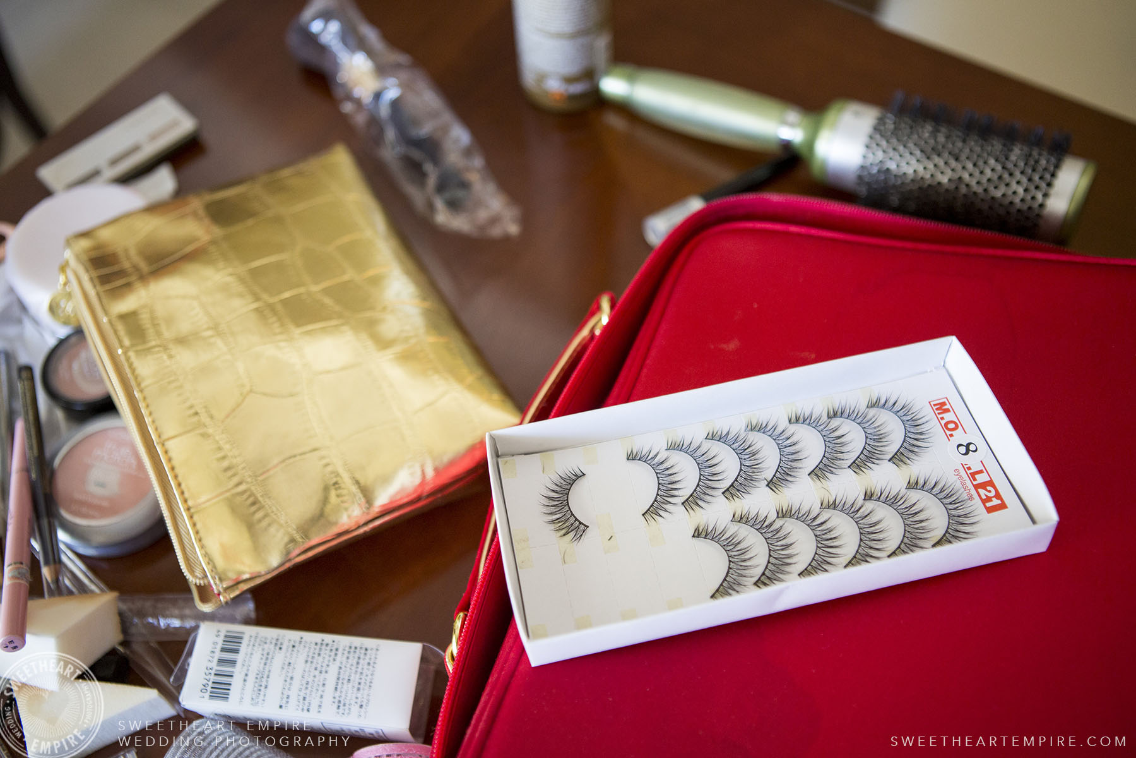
> How much distance separates the camera from the white eyelash box at (691, 570) in cm?
31.8 cm.
> Where along the depth axis is the round powder container at (105, 491), counting from the camera in cm?
40.0 cm.
> Give me the direct distance from the gold metallic pouch at (281, 368) to the white eyelash box at (691, 570). [cm]
17.7 cm.
